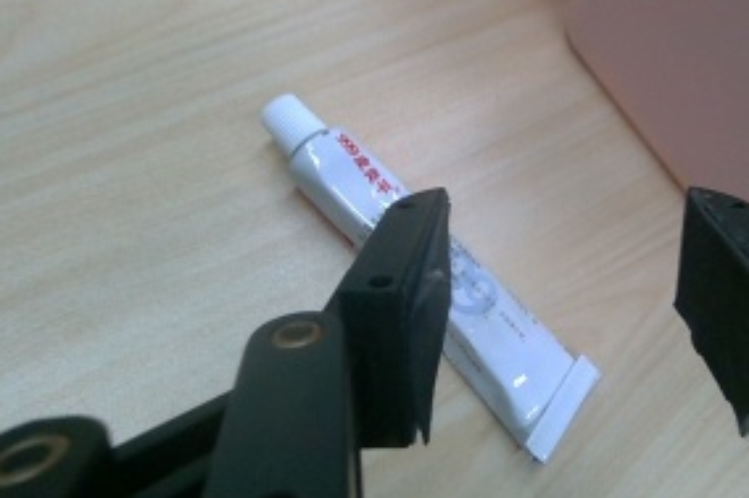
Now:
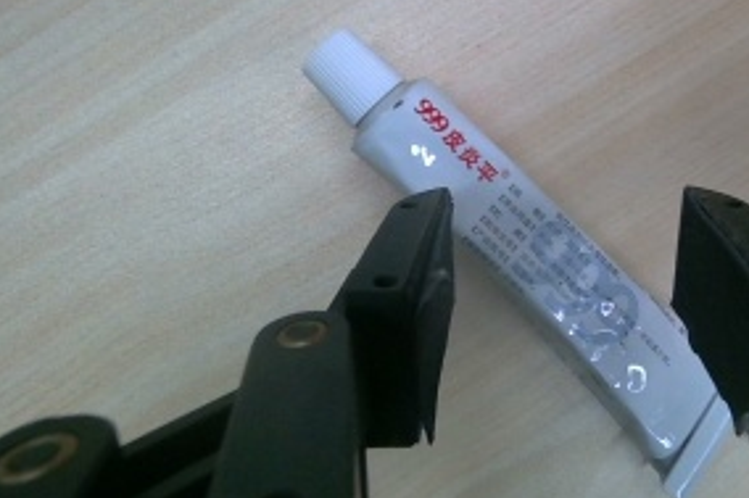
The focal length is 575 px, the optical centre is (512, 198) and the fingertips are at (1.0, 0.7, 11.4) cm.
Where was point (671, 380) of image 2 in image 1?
[528, 355]
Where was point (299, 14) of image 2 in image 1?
[258, 100]
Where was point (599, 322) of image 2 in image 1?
[466, 298]
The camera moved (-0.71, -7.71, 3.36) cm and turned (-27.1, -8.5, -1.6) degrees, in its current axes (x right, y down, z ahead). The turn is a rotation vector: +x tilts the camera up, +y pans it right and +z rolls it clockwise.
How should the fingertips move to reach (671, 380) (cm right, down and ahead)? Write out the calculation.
Same point in image 1: (528, 355)
Lens distortion: small
With the camera's turn undone = (528, 355) rotated by (27.1, 8.5, 1.6) degrees = (615, 79)
Shift in y = 79 - 380 = -301 px
Pixels from centre = 79 - 198 = -119 px
Depth = (focal length × move down - pixels from centre × move ahead) / shift = (575 × (-7.71) - (-119) × 3.36) / (-301) = (-4433.25 - (-399.84)) / (-301) = -4033.41 / (-301) = 13.4 cm
Right of the camera = (x - centre x) × depth / focal length = (671 - 512) × 13.4 / 575 = 3.7 cm
Down from the camera = (y - centre y) × depth / focal length = (380 - 198) × 13.4 / 575 = 4.2 cm
From the fingertips = (right, down, depth) - fingertips = (3.7, 4.2, 13.4) - (1.0, 0.7, 11.4) = (2.7, 3.5, 2.0) cm
Between the fingers? no
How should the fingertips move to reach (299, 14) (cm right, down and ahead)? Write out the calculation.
Same point in image 1: (258, 100)
Lens distortion: small
With the camera's turn undone = (258, 100) rotated by (27.1, 8.5, 1.6) degrees = (319, -223)
Shift in y = -223 - 14 = -237 px
Pixels from centre = -223 - 198 = -421 px
Depth = (focal length × move down - pixels from centre × move ahead) / shift = (575 × (-7.71) - (-421) × 3.36) / (-237) = (-4433.25 - (-1414.56)) / (-237) = -3018.69 / (-237) = 12.7 cm
Right of the camera = (x - centre x) × depth / focal length = (299 - 512) × 12.7 / 575 = -4.7 cm
Down from the camera = (y - centre y) × depth / focal length = (14 - 198) × 12.7 / 575 = -4.1 cm
From the fingertips = (right, down, depth) - fingertips = (-4.7, -4.1, 12.7) - (1.0, 0.7, 11.4) = (-5.7, -4.8, 1.3) cm
Between the fingers? no
